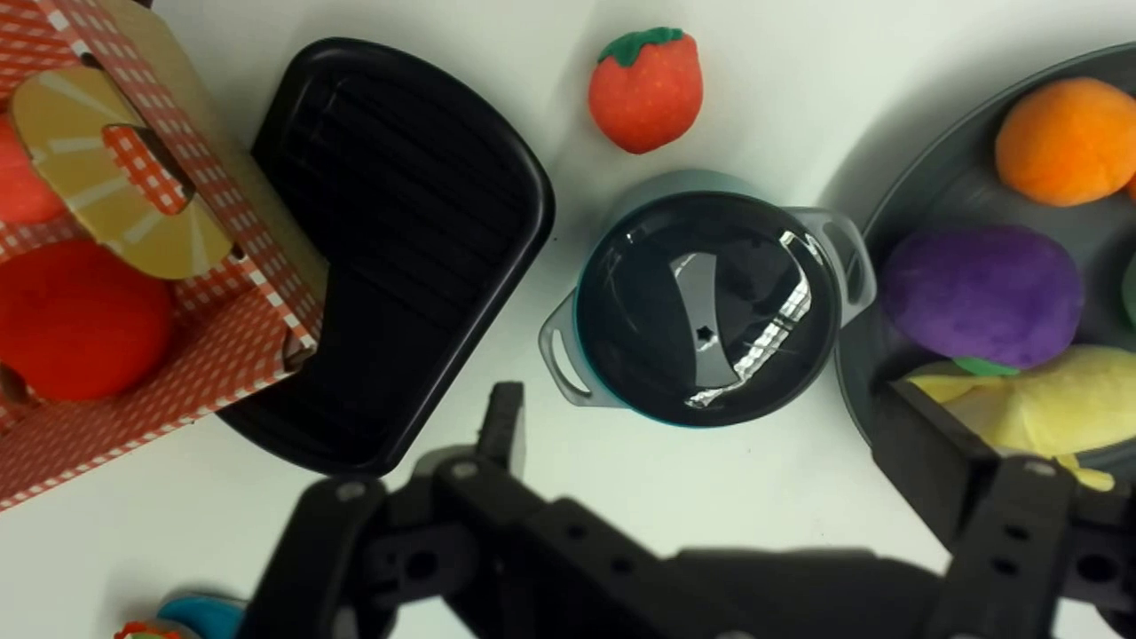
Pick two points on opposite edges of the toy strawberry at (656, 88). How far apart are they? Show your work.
Actual size ≈ 5.3 cm
Opposite edges: (588, 102), (702, 80)
Size in the image = sqrt((702 - 588)^2 + (102 - 80)^2) = 116 px
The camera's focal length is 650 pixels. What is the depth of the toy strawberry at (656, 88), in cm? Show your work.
Depth = focal length * actual size / size in the image = 650 * 5.3 / 116 = 29.7 cm
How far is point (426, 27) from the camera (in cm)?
33.3
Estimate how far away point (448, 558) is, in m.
0.116
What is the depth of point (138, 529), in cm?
48.7
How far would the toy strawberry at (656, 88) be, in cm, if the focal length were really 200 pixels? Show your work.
Depth = focal length * actual size / size in the image = 200 * 5.3 / 116 = 9.1 cm
